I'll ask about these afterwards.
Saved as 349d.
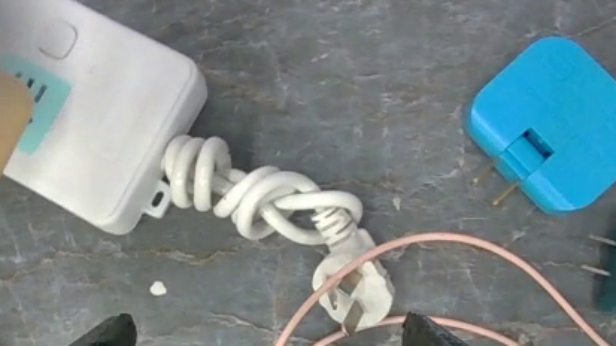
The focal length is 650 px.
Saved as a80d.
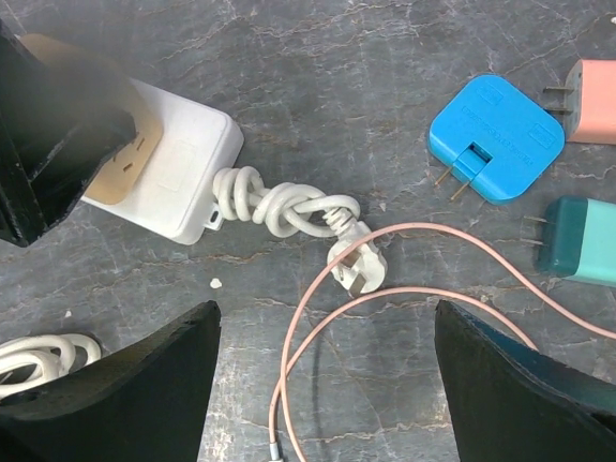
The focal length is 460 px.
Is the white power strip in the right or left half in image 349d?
Left.

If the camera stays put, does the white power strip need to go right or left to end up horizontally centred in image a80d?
Right.

